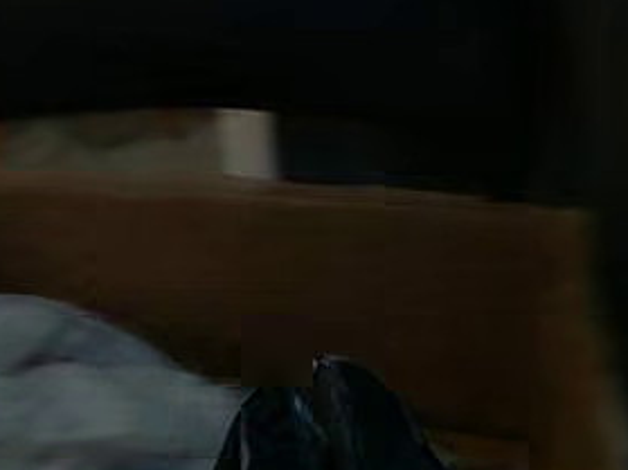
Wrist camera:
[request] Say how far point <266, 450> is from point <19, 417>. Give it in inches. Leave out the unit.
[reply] 15.3
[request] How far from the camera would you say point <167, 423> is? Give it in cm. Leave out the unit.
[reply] 43.4
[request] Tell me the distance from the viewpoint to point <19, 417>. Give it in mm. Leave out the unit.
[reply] 435
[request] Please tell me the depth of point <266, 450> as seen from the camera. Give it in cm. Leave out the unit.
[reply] 8.0
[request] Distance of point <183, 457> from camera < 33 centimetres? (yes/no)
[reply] no
